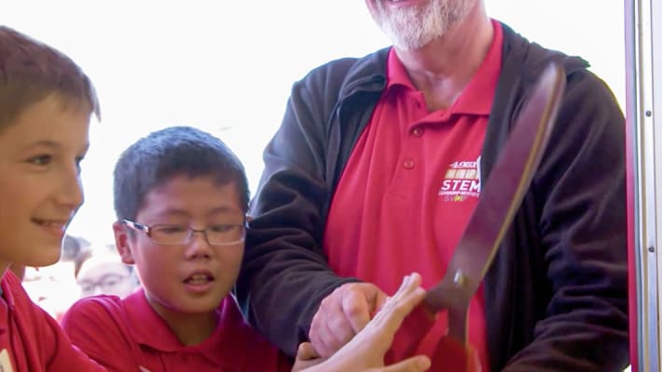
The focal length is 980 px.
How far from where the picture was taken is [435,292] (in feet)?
3.95

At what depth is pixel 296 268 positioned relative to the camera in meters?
1.37

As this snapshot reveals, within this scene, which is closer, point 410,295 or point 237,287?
point 410,295

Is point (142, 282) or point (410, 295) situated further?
point (142, 282)

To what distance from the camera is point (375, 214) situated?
1425 millimetres

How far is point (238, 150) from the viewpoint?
1.56m

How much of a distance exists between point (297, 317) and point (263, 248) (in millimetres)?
139

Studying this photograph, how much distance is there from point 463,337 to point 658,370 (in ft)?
0.90

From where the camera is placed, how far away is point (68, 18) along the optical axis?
1.56 m

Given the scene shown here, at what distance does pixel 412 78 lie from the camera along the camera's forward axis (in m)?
1.49

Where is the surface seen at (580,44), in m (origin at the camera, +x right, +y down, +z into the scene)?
(0.40, -0.22, 1.54)

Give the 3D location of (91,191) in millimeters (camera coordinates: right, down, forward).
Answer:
(-357, 7, 1468)

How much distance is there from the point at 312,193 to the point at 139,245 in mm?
263

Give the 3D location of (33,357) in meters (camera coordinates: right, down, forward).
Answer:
(-0.32, 0.19, 1.08)

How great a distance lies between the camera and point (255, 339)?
145cm

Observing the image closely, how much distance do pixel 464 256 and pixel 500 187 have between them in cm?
10

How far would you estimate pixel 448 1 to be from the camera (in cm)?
144

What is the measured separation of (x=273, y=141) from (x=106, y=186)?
26cm

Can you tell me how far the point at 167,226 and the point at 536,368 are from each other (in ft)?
1.78

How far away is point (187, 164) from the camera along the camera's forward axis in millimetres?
1404
